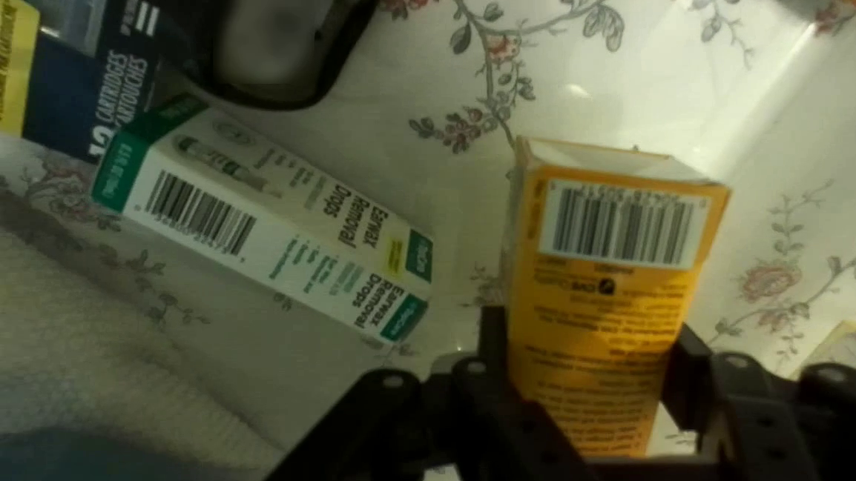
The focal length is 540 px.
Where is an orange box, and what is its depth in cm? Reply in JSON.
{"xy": [611, 296], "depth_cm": 13.4}
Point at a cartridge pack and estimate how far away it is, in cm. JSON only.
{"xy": [81, 81], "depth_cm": 17.0}
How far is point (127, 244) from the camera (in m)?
0.212
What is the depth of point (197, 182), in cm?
16.1
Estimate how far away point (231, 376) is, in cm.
24.3
